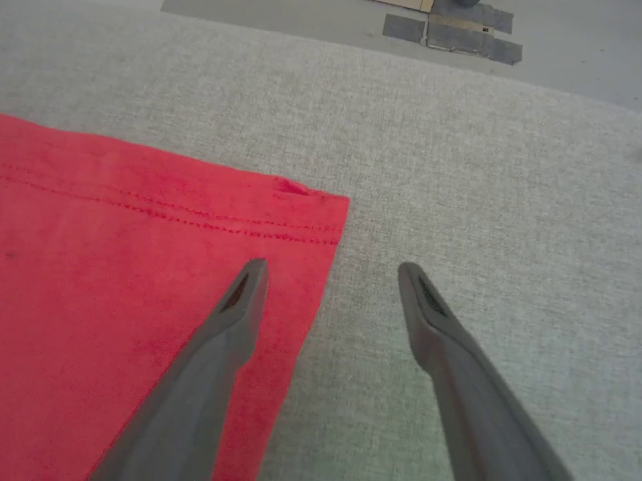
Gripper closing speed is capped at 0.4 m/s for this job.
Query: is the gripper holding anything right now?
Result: No, the jaws are open with nothing held between them.
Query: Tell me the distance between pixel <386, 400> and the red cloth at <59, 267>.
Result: 120 millimetres
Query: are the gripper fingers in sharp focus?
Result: No, they're a bit blurry.
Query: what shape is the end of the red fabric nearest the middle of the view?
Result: It comes to a roughly square corner.
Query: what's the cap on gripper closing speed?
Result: 0.4 m/s
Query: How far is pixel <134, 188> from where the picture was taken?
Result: 123 millimetres
